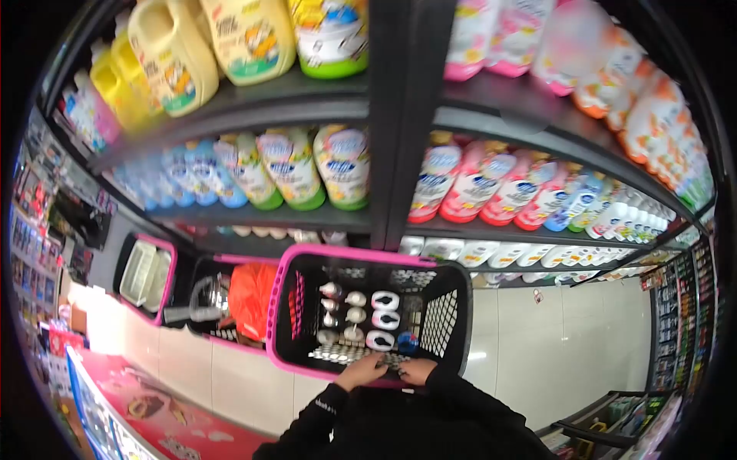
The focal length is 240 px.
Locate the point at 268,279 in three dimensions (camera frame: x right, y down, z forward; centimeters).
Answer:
(-36.1, 16.0, 76.9)

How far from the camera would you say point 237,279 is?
0.755 meters

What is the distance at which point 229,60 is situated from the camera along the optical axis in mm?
197

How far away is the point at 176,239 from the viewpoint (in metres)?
0.820

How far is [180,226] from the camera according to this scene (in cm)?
74.3

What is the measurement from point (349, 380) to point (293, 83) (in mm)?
521

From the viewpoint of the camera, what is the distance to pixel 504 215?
1.610ft

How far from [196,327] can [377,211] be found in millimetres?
874

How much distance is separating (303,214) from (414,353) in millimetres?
679

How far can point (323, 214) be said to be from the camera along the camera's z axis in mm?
579

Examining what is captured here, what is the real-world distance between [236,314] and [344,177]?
668 millimetres

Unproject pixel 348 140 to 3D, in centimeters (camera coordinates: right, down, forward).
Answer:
(-3.5, -14.5, 34.4)

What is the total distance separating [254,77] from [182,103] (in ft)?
0.369

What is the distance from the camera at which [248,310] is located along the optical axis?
68.2 cm

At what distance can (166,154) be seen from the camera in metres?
0.350

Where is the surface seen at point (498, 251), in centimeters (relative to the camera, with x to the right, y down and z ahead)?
(43.3, 5.9, 72.3)

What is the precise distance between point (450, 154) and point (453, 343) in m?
0.570

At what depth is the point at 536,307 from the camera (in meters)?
1.173
